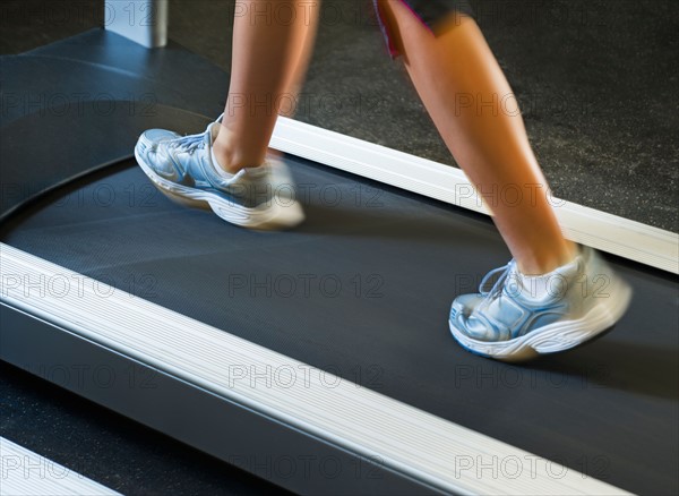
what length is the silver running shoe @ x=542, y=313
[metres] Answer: 0.25
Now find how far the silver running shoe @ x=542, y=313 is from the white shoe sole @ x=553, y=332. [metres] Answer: 0.03
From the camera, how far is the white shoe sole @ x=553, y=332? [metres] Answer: 2.08
